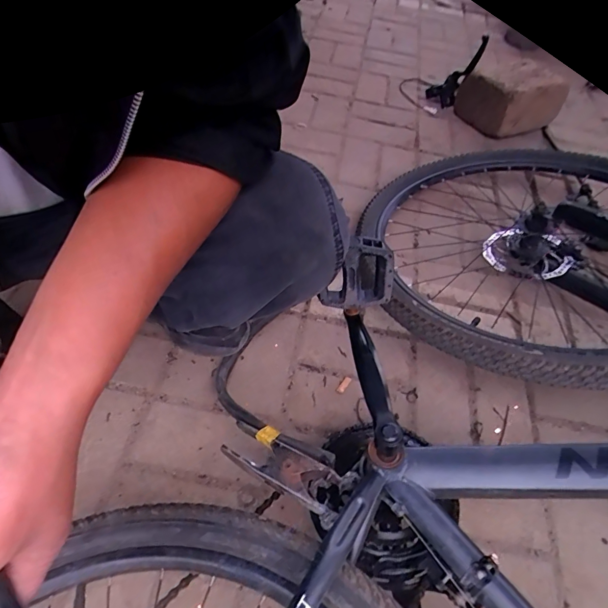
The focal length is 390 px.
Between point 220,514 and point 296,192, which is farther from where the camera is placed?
point 220,514

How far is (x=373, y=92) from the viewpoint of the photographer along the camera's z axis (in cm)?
108.6

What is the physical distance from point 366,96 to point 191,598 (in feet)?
3.70

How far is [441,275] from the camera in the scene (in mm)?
718

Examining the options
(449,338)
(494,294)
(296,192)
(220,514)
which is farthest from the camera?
(494,294)

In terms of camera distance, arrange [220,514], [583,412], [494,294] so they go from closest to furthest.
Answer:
[220,514]
[583,412]
[494,294]

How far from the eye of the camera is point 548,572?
0.50 metres

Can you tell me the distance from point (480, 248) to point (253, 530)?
59.7cm

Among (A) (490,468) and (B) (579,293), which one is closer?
(A) (490,468)

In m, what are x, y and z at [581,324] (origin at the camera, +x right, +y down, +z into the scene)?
(0.460, 0.034, 0.655)

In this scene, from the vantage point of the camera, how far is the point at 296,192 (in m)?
0.30

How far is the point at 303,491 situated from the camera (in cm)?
41.0

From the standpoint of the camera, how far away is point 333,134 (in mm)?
981

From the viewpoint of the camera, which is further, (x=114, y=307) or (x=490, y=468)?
(x=490, y=468)

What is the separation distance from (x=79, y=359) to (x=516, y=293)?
27.42 inches

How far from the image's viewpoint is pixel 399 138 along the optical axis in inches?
37.69

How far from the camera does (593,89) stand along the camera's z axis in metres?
0.92

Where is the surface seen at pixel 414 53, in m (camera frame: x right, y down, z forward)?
(0.340, -0.770, 1.214)

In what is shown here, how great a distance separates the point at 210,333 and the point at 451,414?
392 mm

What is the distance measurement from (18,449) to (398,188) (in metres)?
0.77

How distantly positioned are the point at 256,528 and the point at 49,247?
1.075 ft

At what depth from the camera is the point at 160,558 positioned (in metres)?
0.38

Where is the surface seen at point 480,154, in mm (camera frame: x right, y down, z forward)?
(381, -322, 851)
